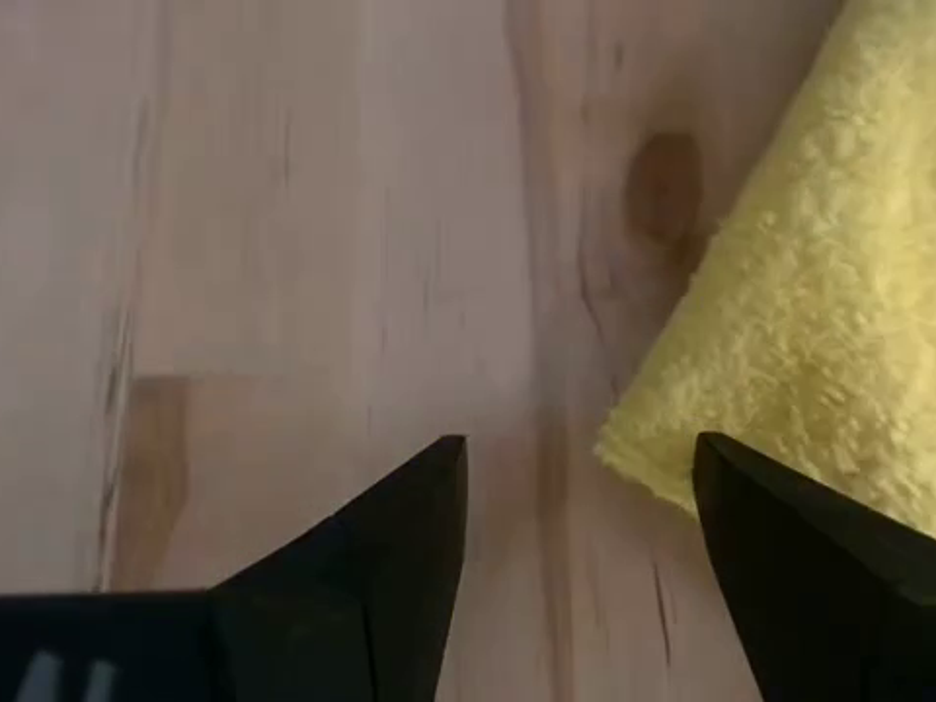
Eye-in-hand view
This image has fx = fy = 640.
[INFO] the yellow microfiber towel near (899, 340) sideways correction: Right: 53 millimetres.
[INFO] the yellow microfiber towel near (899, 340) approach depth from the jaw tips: 6 millimetres.
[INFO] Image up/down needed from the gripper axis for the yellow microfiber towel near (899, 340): Up.
